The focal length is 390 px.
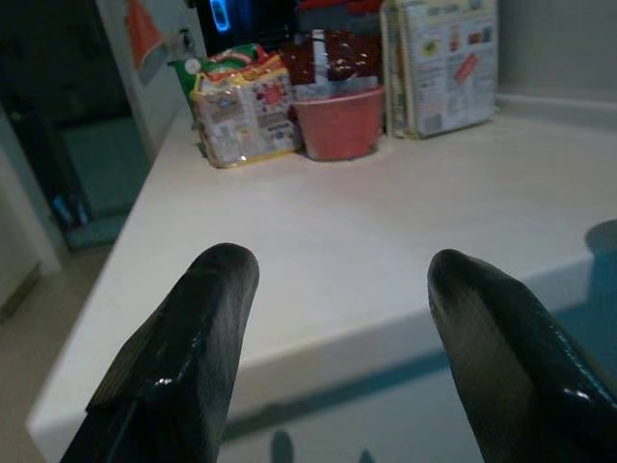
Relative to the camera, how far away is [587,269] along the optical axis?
0.248 m

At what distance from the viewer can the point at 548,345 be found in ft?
0.202

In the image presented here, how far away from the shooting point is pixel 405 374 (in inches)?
9.82

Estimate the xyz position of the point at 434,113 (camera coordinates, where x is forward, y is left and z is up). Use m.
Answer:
(0.544, -0.171, 0.164)

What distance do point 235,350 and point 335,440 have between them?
0.217m

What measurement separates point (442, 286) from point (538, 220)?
0.810 feet

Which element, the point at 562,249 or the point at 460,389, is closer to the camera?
the point at 460,389

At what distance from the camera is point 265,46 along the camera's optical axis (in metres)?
0.709

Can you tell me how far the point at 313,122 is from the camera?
514mm

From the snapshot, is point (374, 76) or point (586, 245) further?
point (374, 76)

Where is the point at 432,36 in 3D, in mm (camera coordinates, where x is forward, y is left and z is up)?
(508, -158, 254)

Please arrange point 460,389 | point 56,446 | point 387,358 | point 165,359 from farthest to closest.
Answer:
point 387,358
point 56,446
point 460,389
point 165,359

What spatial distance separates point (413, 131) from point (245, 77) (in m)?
0.255

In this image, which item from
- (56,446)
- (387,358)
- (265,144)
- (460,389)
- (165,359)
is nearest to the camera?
(165,359)

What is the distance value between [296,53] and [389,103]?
0.157 m

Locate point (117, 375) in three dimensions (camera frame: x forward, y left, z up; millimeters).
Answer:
(62, 31, -23)

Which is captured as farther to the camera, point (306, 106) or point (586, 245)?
point (306, 106)

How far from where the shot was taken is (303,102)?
20.04 inches

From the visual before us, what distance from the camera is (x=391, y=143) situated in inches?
22.39

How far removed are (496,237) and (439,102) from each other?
31.8 cm

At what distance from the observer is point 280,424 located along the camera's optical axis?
0.805ft

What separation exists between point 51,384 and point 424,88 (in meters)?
0.512

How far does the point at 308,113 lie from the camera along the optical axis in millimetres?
510
